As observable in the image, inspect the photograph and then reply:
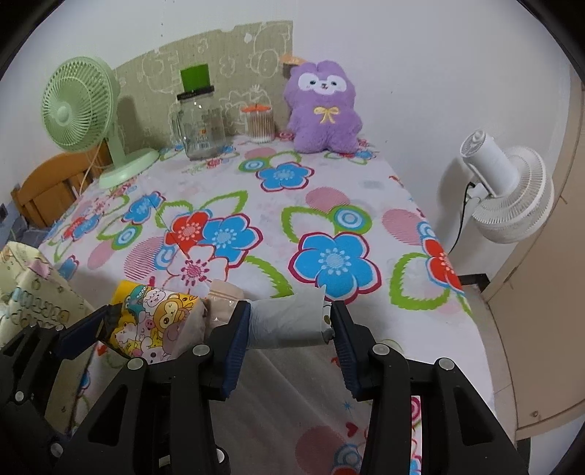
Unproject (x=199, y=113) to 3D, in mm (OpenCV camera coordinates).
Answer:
(-161, -242, 319)

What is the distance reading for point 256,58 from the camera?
347 millimetres

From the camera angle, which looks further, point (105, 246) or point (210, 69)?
point (210, 69)

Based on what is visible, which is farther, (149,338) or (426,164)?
(426,164)

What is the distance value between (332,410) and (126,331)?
13.3 centimetres

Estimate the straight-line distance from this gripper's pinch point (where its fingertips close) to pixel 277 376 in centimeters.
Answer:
4.6

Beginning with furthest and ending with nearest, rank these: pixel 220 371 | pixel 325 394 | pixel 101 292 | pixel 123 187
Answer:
pixel 123 187 → pixel 101 292 → pixel 325 394 → pixel 220 371

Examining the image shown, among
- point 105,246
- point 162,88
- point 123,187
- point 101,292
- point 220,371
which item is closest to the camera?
point 220,371

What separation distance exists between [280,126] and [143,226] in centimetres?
37.7

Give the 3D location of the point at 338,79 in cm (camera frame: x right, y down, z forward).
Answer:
(8.9, -32.4, 32.8)

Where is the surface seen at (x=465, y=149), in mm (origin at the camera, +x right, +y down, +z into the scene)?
(407, -234, 365)

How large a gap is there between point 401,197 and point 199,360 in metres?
0.29

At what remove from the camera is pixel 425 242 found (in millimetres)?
209

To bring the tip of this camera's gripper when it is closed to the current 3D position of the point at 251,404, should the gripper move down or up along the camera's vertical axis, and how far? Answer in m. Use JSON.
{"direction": "down", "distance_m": 0.060}

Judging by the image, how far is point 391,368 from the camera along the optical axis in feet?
0.21

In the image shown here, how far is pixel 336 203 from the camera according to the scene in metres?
0.26

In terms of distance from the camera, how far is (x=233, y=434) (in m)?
0.10

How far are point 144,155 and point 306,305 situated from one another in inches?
20.64

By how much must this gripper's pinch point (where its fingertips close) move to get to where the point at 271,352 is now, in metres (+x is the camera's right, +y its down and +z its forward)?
(-0.014, 0.033, 0.013)

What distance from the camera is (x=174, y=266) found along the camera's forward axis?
19.9cm

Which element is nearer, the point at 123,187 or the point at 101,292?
the point at 101,292

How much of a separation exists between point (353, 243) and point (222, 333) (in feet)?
0.52

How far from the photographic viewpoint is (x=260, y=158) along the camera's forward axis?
0.36 metres

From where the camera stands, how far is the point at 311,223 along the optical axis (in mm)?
233

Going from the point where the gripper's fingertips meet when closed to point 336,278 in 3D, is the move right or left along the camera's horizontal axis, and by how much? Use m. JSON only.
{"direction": "right", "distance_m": 0.037}

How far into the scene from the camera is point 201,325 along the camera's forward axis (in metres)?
0.11

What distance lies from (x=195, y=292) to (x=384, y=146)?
0.54 m
